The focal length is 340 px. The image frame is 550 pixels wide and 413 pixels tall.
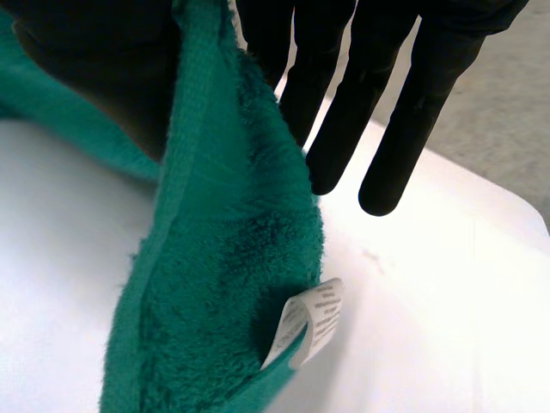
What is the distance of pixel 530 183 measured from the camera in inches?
23.45

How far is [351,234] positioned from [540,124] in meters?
0.418

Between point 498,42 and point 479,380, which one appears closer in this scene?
point 479,380

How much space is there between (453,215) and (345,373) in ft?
0.946

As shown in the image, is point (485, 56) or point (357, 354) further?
point (485, 56)

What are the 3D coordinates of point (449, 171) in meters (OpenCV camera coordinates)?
(0.279, -0.050, 0.529)

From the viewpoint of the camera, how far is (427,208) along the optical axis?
0.430 meters

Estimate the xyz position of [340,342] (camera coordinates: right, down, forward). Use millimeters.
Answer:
(53, 107, 260)

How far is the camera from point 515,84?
504mm

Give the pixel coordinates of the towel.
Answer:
(224, 285)

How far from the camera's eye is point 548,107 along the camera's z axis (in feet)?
1.677

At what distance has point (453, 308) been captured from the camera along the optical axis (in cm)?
32.1

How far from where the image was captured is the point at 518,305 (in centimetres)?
35.4

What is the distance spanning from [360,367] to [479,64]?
1.566 feet

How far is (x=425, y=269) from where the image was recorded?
347 mm

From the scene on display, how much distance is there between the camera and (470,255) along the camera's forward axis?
389 millimetres

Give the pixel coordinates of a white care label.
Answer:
[311,321]

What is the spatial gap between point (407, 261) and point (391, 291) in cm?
5.1

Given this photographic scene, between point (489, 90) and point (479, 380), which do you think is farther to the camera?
point (489, 90)
